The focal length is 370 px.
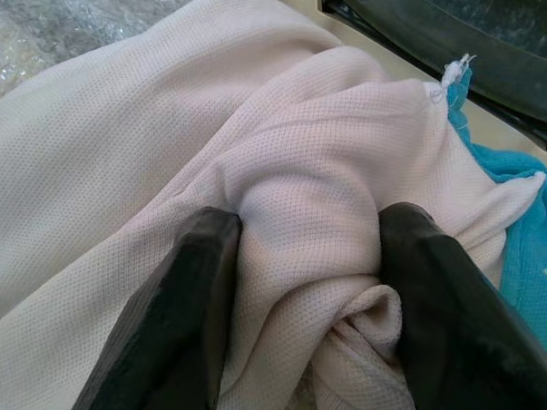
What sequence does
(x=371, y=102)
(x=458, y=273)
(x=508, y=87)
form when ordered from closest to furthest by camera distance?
(x=458, y=273), (x=371, y=102), (x=508, y=87)

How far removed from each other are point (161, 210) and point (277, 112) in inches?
1.50

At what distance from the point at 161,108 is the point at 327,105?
0.044 m

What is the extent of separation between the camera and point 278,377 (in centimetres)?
7.5

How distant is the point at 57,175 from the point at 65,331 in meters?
0.039

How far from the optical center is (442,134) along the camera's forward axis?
11.0 centimetres

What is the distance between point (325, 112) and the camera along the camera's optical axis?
8.6 cm

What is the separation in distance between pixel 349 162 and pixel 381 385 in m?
0.047

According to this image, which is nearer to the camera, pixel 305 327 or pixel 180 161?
pixel 305 327

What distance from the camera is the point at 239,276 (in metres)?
0.080

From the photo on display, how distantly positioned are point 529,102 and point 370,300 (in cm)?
37.4

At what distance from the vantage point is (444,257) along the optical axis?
0.067 meters

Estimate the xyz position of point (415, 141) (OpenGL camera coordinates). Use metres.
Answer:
(0.041, 0.018, -0.104)

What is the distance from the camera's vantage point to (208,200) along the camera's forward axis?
9.3cm

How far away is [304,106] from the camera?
0.088m

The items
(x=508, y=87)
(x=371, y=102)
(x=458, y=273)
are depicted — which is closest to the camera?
(x=458, y=273)

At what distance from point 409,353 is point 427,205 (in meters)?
0.048

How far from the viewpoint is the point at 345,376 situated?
73 millimetres

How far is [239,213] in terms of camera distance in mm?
90

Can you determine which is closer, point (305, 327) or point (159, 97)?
point (305, 327)

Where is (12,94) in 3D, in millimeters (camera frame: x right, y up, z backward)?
(-77, 32, -108)

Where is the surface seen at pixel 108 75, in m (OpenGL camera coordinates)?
(-0.045, 0.035, -0.099)
